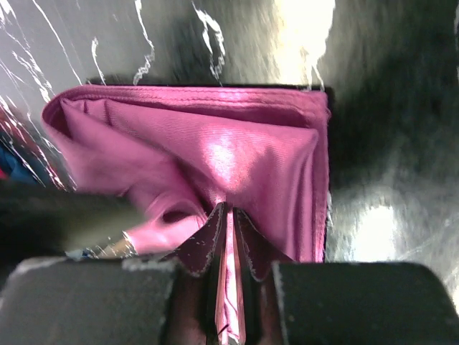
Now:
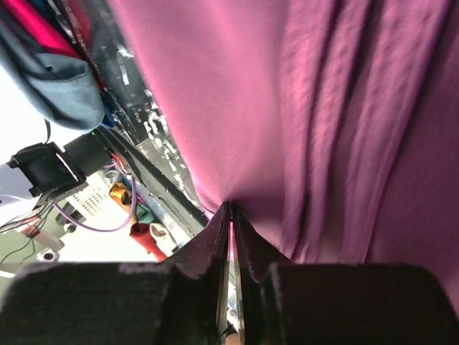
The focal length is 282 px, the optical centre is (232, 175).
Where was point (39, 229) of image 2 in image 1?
out of view
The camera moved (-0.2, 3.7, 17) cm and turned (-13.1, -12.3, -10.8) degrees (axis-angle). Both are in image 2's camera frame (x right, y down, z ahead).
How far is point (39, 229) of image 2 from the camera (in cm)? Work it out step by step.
In image 1: out of view, so can't triangulate
Depth by eye ≈ 82.0 cm
